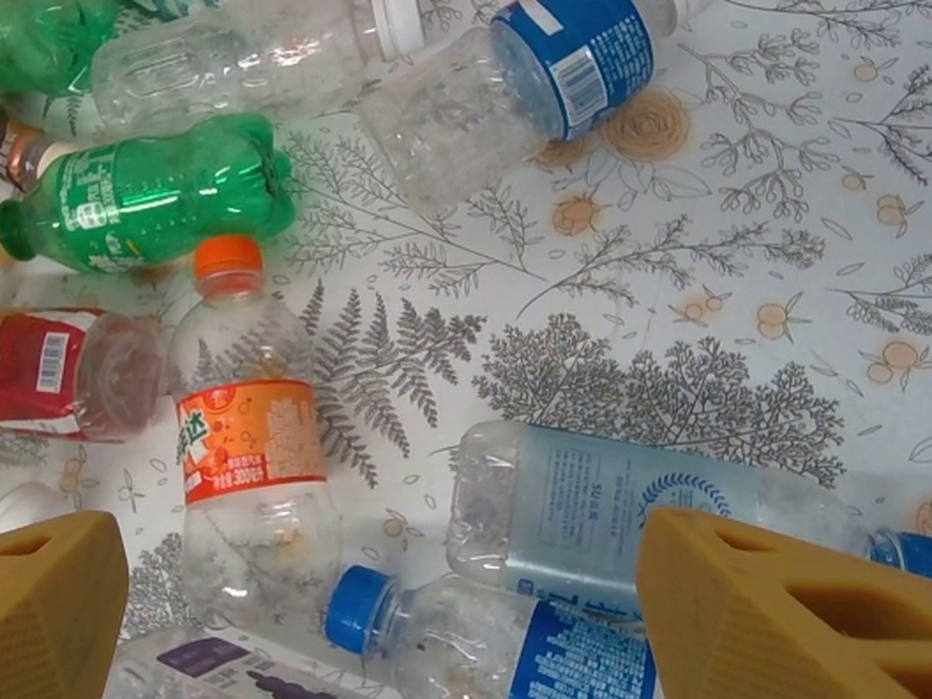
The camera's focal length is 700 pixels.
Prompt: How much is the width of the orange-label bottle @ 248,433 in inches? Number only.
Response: 2.2

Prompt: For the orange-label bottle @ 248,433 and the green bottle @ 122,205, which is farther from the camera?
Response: green bottle

